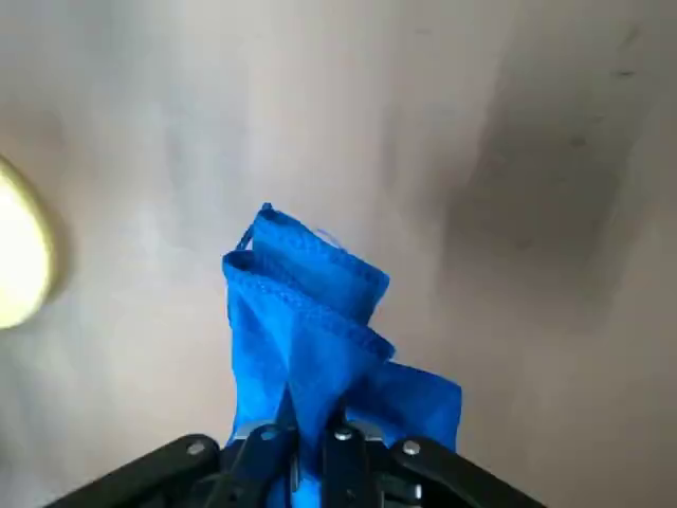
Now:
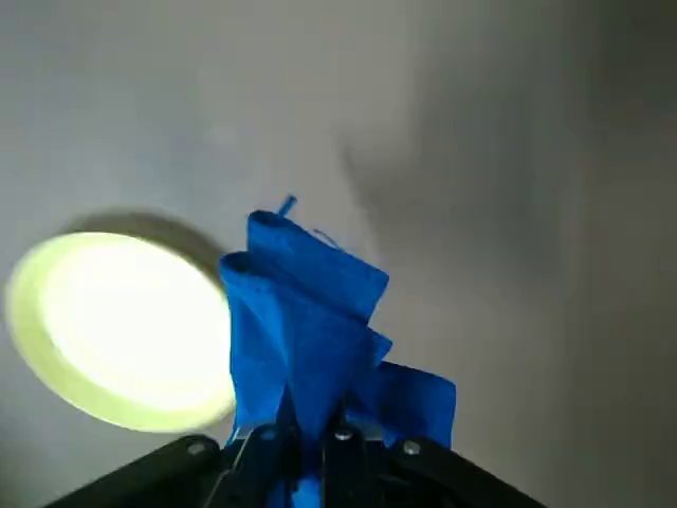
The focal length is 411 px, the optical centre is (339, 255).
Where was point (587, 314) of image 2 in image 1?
hidden
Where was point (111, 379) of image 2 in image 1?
out of view
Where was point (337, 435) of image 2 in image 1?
on the gripper
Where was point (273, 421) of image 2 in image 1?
on the gripper
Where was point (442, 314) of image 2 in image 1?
hidden
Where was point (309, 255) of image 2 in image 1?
moved
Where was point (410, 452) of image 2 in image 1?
on the gripper
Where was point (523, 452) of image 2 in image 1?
hidden
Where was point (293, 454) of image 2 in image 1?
on the gripper
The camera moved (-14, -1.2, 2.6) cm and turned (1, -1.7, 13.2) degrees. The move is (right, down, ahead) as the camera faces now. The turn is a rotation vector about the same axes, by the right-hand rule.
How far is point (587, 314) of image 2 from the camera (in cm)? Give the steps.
Match in image 1: hidden, so can't triangulate
Depth ~ 30.0 cm
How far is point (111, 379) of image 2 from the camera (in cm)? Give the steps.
Match in image 1: out of view, so can't triangulate
Depth ~ 35.0 cm
